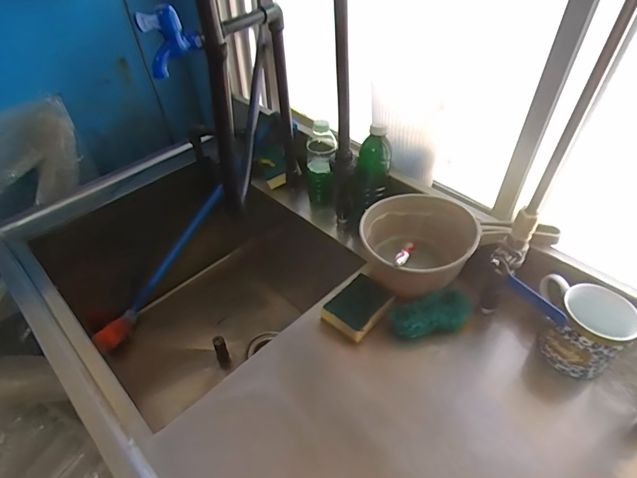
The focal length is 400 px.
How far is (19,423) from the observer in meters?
0.849

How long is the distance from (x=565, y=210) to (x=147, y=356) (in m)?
0.922

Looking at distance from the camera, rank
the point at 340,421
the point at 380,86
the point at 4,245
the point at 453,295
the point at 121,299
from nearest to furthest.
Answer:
the point at 340,421
the point at 453,295
the point at 380,86
the point at 4,245
the point at 121,299

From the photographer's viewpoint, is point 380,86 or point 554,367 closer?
point 554,367

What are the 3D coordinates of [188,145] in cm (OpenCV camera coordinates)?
(-28.4, -20.4, 88.3)

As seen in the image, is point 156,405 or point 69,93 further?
point 156,405

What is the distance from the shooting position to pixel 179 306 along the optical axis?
1030mm

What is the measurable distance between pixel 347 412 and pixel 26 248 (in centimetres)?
67.5

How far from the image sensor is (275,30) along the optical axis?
62.0cm

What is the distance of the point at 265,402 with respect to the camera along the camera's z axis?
0.541 m

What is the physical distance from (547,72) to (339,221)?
398mm

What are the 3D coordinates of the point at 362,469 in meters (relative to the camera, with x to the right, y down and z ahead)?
(0.058, 0.303, 0.530)

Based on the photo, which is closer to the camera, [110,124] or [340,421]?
[340,421]

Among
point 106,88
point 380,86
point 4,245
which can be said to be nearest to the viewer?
point 380,86

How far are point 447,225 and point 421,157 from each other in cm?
13.3

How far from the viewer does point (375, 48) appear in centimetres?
62.9

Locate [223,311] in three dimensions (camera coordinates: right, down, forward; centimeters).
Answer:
(-24.6, 18.7, 103.8)

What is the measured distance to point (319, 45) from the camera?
50.50 inches

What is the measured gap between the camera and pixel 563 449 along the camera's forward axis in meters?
0.627

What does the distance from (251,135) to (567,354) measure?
2.164 feet

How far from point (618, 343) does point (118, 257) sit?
886 millimetres

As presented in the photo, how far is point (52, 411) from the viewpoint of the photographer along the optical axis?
87.9cm

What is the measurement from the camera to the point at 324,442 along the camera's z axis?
53.9 cm
